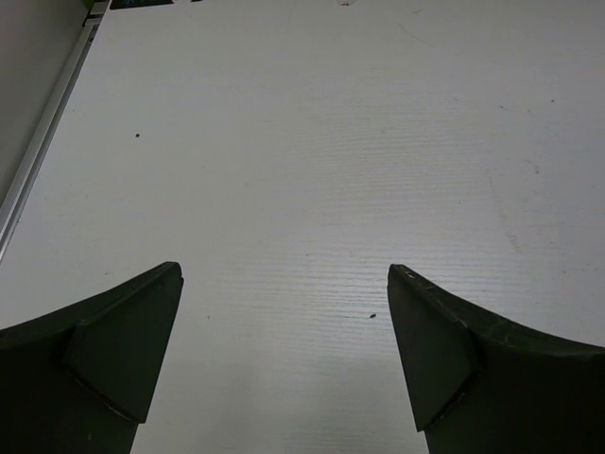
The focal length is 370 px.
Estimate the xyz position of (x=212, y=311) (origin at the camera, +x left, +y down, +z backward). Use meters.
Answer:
(0.055, 0.053, -0.245)

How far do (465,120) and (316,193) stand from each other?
127mm

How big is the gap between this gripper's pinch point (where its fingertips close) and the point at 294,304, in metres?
0.095

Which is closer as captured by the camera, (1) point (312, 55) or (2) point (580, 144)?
(2) point (580, 144)

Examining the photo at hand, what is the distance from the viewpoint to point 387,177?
0.268 meters

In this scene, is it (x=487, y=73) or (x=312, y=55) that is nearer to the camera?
(x=487, y=73)

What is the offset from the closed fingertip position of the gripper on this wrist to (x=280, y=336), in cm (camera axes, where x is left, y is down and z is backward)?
(0.4, 4.9, -8.2)

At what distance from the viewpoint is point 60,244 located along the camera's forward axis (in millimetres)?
284

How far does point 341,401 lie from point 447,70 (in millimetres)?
265

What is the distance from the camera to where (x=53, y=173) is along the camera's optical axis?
0.315 meters

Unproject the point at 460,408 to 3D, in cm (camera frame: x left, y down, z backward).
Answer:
(-3.7, 3.9, -8.1)

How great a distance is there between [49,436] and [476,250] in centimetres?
23.4

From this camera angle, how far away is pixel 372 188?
266mm

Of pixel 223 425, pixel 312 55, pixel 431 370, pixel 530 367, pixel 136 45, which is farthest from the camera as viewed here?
pixel 136 45

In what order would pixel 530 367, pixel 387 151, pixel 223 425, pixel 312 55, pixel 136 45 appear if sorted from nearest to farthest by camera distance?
pixel 530 367, pixel 223 425, pixel 387 151, pixel 312 55, pixel 136 45

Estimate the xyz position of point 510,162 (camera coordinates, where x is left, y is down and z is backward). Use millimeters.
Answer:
(-152, -48, -260)

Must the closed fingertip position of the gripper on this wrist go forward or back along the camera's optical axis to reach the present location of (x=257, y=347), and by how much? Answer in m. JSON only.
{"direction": "forward", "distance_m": 0.081}

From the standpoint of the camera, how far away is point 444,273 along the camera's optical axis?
234 millimetres

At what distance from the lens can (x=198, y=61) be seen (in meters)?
0.347

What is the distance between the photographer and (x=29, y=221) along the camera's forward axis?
29.7 cm

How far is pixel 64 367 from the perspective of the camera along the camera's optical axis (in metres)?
0.078

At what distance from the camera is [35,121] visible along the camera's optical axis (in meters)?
0.365

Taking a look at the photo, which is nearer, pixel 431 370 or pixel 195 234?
pixel 431 370

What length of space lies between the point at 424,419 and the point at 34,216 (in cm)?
32.3

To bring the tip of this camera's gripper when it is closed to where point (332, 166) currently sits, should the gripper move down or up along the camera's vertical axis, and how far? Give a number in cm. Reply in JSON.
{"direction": "up", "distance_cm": 6.4}

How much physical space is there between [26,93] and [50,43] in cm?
7.5

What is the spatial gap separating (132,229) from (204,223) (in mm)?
57
